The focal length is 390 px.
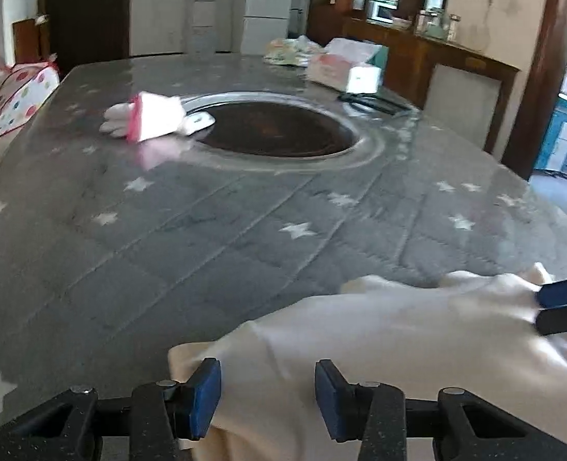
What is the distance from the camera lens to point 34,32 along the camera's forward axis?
2.79 m

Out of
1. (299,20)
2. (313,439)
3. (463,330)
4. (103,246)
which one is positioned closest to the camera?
(313,439)

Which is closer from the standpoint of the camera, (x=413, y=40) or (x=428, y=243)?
(x=428, y=243)

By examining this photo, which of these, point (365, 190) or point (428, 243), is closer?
point (428, 243)

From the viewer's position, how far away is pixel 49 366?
0.552 ft

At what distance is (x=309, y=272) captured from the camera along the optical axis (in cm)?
25.6

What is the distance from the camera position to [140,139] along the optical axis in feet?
1.33

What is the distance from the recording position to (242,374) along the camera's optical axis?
0.510ft

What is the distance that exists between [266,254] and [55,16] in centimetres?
459.6

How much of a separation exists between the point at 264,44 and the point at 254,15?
35.1 cm

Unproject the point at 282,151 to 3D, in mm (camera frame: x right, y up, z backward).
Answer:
(-1, 89, -428)

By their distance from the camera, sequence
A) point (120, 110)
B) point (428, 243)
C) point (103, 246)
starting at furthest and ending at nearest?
point (120, 110) > point (428, 243) > point (103, 246)

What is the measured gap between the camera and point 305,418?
0.474ft

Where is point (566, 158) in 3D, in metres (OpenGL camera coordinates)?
(2.396, 0.689, -2.583)

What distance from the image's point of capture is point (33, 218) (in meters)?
0.28

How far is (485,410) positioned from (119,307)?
0.20 meters

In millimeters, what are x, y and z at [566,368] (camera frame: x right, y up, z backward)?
(172, -77, -174)

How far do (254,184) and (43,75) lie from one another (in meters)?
2.77

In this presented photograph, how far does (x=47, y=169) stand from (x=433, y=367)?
0.40m

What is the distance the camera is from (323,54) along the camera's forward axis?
0.71 meters

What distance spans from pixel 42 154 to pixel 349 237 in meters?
0.36

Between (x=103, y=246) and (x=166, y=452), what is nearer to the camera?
(x=166, y=452)

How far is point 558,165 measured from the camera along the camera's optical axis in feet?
8.53
